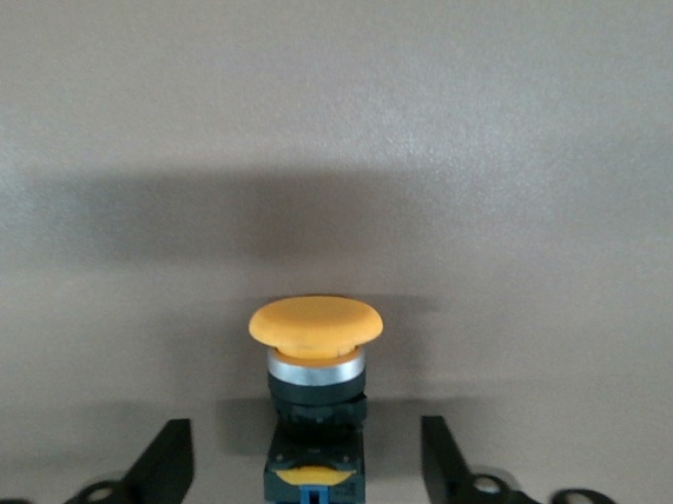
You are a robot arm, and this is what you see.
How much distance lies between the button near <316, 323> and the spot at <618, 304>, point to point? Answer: Going straight from the button near <316, 323> to the spot at <618, 304> covers 10.0cm.
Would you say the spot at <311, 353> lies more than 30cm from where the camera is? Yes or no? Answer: No.
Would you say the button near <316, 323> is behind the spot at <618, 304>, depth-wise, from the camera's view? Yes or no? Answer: No.
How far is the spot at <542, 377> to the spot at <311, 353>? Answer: distance from the spot at <542, 377> to the spot at <311, 353> is roughly 8.3cm
